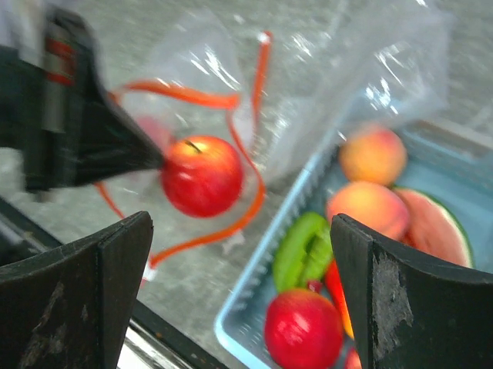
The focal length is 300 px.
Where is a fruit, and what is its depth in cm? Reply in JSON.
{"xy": [303, 334], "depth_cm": 25.4}
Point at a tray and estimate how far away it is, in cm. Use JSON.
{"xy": [451, 159], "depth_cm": 32.9}
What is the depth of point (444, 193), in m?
0.35
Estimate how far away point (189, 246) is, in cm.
38.7
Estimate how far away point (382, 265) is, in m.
0.10
